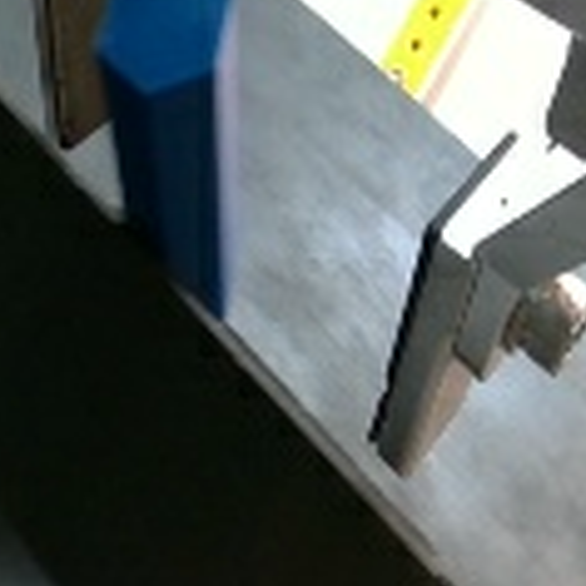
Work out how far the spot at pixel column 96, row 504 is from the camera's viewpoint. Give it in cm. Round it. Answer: Maybe 14 centimetres.
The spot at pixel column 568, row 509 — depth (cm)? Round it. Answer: The camera is 38 centimetres from the spot at pixel column 568, row 509.
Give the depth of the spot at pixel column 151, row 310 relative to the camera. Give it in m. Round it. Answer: Somewhere near 0.14 metres.
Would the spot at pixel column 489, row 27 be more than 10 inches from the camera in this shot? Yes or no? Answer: Yes.
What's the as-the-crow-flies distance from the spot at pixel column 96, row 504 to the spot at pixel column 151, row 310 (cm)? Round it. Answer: My estimate is 3 centimetres.
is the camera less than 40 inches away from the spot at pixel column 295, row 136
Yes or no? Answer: Yes.
